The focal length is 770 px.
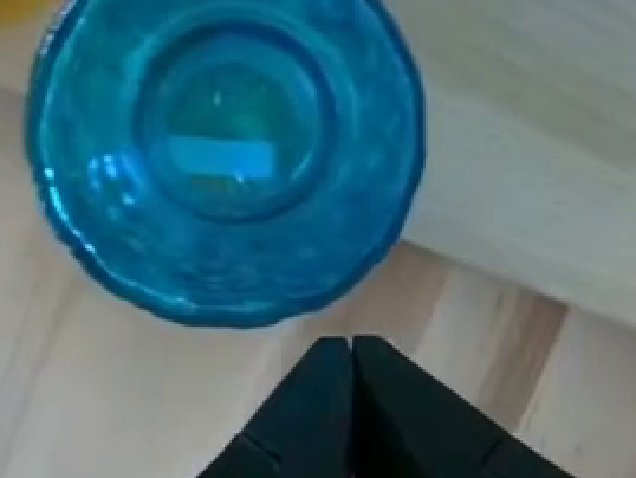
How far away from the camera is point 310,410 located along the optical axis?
79mm

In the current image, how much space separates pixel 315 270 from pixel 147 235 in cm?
2.6

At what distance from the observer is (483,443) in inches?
2.86

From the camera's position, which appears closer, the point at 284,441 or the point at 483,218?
the point at 284,441

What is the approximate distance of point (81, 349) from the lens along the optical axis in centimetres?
24.2

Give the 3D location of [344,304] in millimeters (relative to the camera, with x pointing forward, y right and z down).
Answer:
(253, 8, 21)

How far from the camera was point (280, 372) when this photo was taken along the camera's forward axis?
25.2 cm

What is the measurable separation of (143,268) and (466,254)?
0.396 feet

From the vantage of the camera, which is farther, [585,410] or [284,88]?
[585,410]

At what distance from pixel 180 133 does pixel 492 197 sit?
0.120 metres

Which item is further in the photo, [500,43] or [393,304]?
[393,304]

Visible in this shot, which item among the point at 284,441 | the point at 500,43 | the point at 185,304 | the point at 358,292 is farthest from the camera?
the point at 358,292

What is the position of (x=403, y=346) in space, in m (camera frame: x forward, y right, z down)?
(0.257, 0.028, 0.036)

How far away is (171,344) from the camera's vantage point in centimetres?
24.6

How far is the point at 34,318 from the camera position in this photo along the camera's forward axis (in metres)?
0.239

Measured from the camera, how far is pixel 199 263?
0.375ft

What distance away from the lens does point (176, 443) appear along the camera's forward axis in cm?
24.8

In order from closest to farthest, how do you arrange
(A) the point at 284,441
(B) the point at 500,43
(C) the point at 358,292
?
1. (A) the point at 284,441
2. (B) the point at 500,43
3. (C) the point at 358,292

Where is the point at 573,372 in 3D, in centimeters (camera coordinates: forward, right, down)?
(26.7, 8.7, 4.6)

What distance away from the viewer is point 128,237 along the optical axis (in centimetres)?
11.2

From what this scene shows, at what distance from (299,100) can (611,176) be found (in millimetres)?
132

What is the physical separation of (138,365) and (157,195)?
0.144 m
